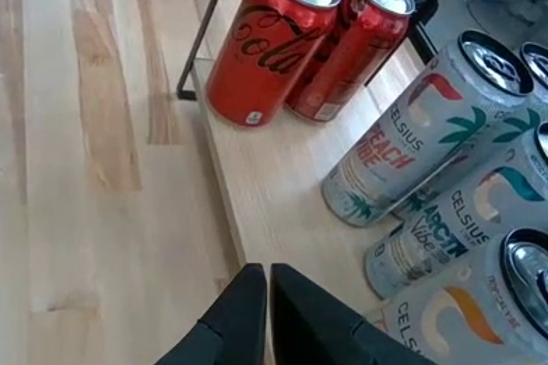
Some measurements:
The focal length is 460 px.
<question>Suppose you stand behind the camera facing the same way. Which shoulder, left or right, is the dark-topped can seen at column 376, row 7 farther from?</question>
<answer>left</answer>
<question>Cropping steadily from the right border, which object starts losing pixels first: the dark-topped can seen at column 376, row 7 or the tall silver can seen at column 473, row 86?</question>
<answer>the tall silver can</answer>
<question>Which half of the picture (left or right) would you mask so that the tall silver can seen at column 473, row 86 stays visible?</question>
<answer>left</answer>
